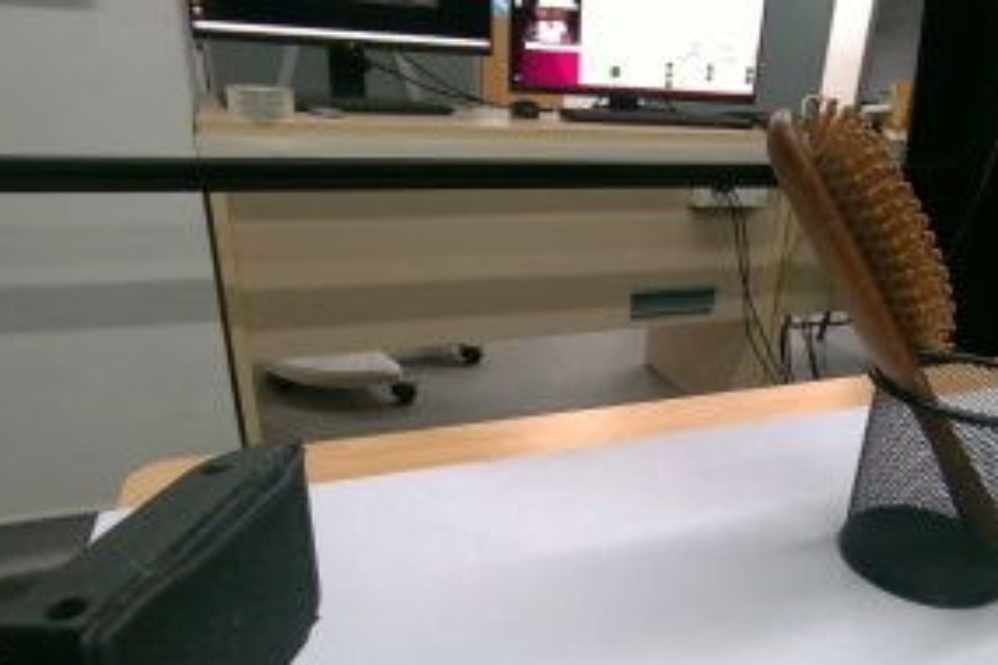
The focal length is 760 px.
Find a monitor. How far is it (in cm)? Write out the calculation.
Position in the image: (635, 54)
Opposite edges: (509, 54), (758, 54)
Apparent size = 758 − 509 = 249 px
Real size ≈ 60.6 cm
Distance = focal length × real size ÷ apparent size = 760 × 60.6 ÷ 249 = 185.0 cm
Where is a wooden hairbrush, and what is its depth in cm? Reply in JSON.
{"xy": [849, 190], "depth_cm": 30.1}
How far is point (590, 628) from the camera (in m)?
0.329
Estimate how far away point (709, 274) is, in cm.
170.4
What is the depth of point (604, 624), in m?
0.332
